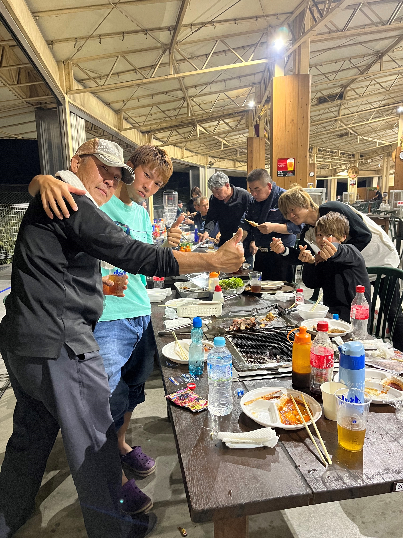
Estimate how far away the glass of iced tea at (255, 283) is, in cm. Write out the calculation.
Edges: (255, 271), (254, 292)
Actual span ≈ 17.1 cm
Span in pixels = sqrt((255 - 254)^2 + (292 - 271)^2) = 21 px
Focal length ≈ 360 px
Depth = focal length * actual span / span in pixels = 360 * 17.1 / 21 = 293.1 cm
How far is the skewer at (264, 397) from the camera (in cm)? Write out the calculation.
Edges: (244, 402), (280, 392)
Actual span ≈ 13.3 cm
Span in pixels = sqrt((280 - 244)^2 + (402 - 392)^2) = 37 px
Depth = focal length * actual span / span in pixels = 360 * 13.3 / 37 = 129.4 cm
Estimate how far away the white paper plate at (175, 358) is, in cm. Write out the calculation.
Edges: (162, 347), (213, 347)
Actual span ≈ 24.4 cm
Span in pixels = 213 - 162 = 51 px
Depth = focal length * actual span / span in pixels = 360 * 24.4 / 51 = 172.2 cm
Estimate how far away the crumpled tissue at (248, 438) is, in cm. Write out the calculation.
Edges: (218, 438), (278, 436)
Actual span ≈ 18.4 cm
Span in pixels = sqrt((278 - 218)^2 + (438 - 436)^2) = 60 px
Depth = focal length * actual span / span in pixels = 360 * 18.4 / 60 = 110.4 cm
